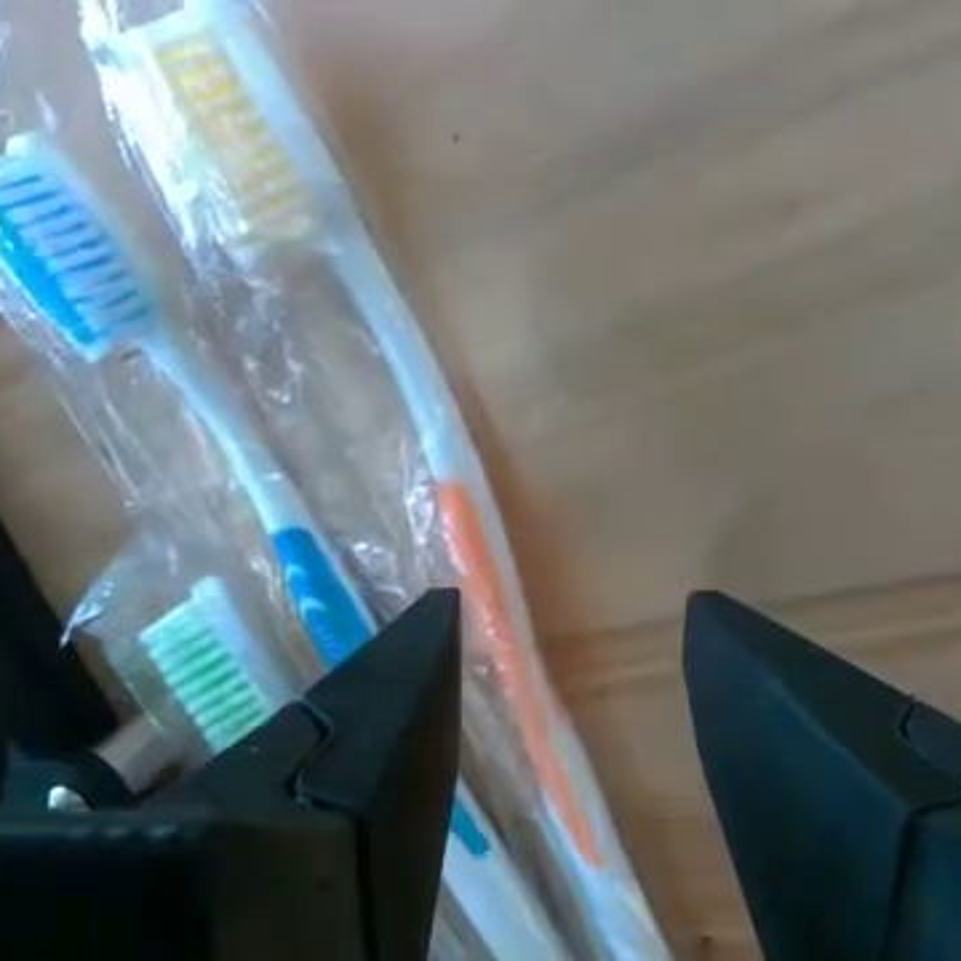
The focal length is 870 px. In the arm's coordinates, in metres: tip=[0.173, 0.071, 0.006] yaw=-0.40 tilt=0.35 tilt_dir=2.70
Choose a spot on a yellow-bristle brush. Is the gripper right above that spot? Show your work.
Yellow-bristle brush: at (241, 148)
Where the gripper would land: (590, 601)
Gap right in the image ~ -0.046 m
Gap up in the image ~ 0.059 m
Image right, in the arm's axes = (cos(yaw), sin(yaw)) = (cos(-0.40), sin(-0.40)) = (0.921, -0.389)
Image up, in the arm's axes = (-sin(yaw), cos(yaw)) = (0.389, 0.921)
Move = gap right * image right + gap up * image up = -0.046 * (0.921, -0.389) + 0.059 * (0.389, 0.921) = (-0.019, 0.072) m
Target = tip + move = (0.173, 0.071) + (-0.019, 0.072) = (0.154, 0.143) m
Distance to move = sqrt((-0.019)**2 + 0.072**2) = 0.074 m
Lined up (within 0.02 m)? 0.074 >= 0.02, so no
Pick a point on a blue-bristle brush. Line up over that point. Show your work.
Blue-bristle brush: at (52, 228)
Where the gripper would land: (590, 601)
Gap right in the image ~ -0.072 m
Gap up in the image ~ 0.050 m
Image right, in the arm's axes = (cos(yaw), sin(yaw)) = (cos(-0.40), sin(-0.40)) = (0.921, -0.389)
Image up, in the arm's axes = (-sin(yaw), cos(yaw)) = (0.389, 0.921)
Move = gap right * image right + gap up * image up = -0.072 * (0.921, -0.389) + 0.050 * (0.389, 0.921) = (-0.047, 0.074) m
Target = tip + move = (0.173, 0.071) + (-0.047, 0.074) = (0.126, 0.145) m
Distance to move = sqrt((-0.047)**2 + 0.074**2) = 0.088 m
Lined up before the move (within 0.02 m)? 0.088 >= 0.02, so no
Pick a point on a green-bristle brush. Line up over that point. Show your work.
Green-bristle brush: at (193, 655)
Where the gripper would land: (590, 601)
Gap right in the image ~ -0.064 m
Gap up in the image ~ -0.017 m
Image right, in the arm's axes = (cos(yaw), sin(yaw)) = (cos(-0.40), sin(-0.40)) = (0.921, -0.389)
Image up, in the arm's axes = (-sin(yaw), cos(yaw)) = (0.389, 0.921)
Move = gap right * image right + gap up * image up = -0.064 * (0.921, -0.389) + (-0.017) * (0.389, 0.921) = (-0.066, 0.009) m
Target = tip + move = (0.173, 0.071) + (-0.066, 0.009) = (0.107, 0.080) m
Distance to move = sqrt((-0.066)**2 + 0.009**2) = 0.067 m
Lined up before the move (within 0.02 m)? 0.067 >= 0.02, so no
